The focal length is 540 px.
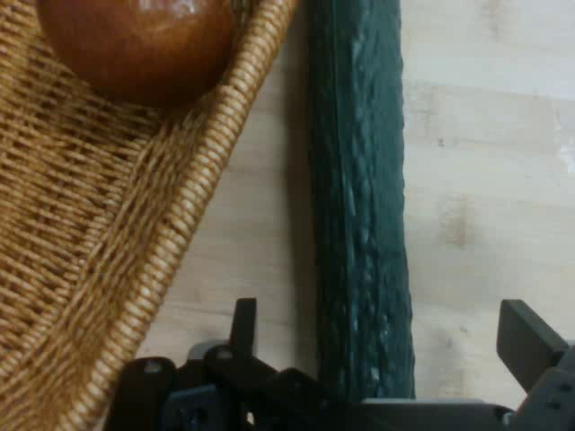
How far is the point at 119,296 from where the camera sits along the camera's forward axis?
203mm

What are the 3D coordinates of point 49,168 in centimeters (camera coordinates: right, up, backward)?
(-9.7, 1.9, -22.4)

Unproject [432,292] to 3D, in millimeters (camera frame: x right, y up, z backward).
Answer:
(59, -32, -222)

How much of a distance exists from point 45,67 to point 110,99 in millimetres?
31

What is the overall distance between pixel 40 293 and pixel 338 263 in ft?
0.384

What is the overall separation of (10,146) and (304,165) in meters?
0.121

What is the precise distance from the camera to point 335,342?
19.2 centimetres

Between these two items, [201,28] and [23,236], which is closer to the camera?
[201,28]

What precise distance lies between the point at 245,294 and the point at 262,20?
106mm

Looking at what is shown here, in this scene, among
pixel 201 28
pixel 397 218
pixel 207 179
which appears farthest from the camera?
pixel 397 218

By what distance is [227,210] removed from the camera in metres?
0.226

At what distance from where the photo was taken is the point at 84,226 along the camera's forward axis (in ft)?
0.719

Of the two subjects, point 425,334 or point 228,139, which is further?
point 425,334

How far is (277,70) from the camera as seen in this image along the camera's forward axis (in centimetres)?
23.9

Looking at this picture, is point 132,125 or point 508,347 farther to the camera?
point 132,125

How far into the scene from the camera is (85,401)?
0.484 ft

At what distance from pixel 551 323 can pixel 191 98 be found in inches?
6.65

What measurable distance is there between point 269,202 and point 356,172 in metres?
0.045

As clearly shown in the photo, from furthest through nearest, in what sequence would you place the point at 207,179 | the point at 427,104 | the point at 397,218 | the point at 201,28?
the point at 427,104, the point at 397,218, the point at 201,28, the point at 207,179

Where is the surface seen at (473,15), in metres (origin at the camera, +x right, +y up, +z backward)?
(0.083, 0.090, -0.246)

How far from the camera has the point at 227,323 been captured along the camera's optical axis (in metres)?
0.217

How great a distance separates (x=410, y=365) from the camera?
7.72 inches

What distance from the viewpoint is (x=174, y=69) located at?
18.9 cm
